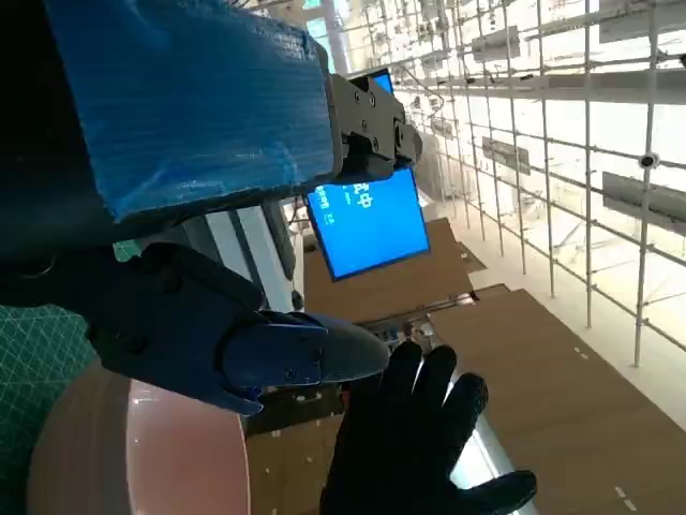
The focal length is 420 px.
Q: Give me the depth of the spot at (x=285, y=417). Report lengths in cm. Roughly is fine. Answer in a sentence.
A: In camera coordinates, the spot at (x=285, y=417) has a depth of 288 cm.
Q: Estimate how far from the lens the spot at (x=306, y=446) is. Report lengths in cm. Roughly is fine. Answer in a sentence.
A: The z-distance from the camera to the spot at (x=306, y=446) is 259 cm.
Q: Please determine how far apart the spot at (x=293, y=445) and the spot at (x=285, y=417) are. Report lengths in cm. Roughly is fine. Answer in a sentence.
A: The actual distance between the spot at (x=293, y=445) and the spot at (x=285, y=417) is close to 28 cm.
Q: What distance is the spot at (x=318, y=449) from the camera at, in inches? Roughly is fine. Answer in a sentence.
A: The distance between the lens and the spot at (x=318, y=449) is 101 in.
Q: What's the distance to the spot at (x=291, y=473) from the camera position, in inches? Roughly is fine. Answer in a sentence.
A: From the lens, the spot at (x=291, y=473) is about 95 in away.
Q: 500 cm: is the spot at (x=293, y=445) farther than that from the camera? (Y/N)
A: N
